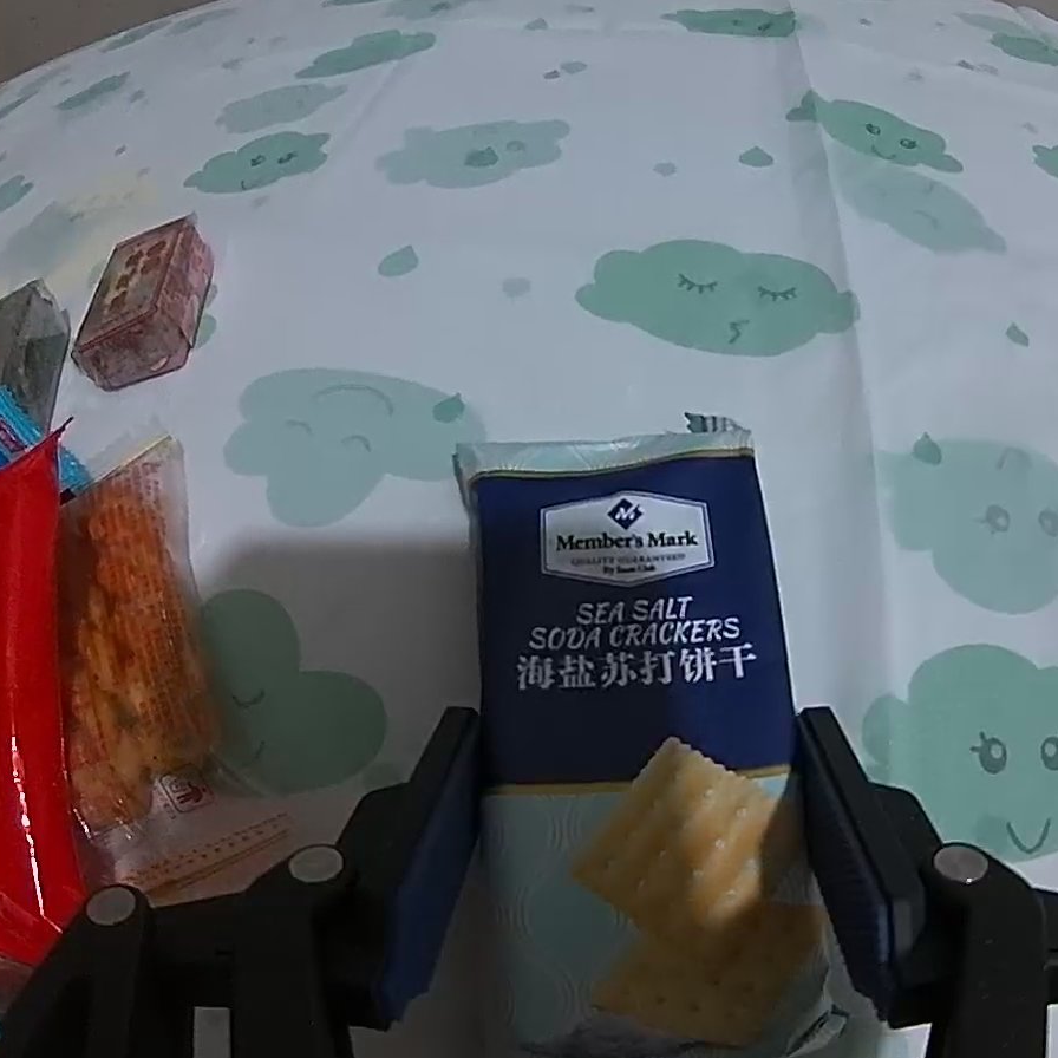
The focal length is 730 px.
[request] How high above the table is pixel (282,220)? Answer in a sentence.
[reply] Pixel (282,220) is 0.000 meters above the table.
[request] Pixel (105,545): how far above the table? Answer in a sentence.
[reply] Measured up from the table, pixel (105,545) is at 0.017 meters.
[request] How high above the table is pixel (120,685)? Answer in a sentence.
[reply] Pixel (120,685) is 0.016 meters above the table.
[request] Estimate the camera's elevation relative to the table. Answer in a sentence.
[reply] The camera is 0.128 meters above the table.
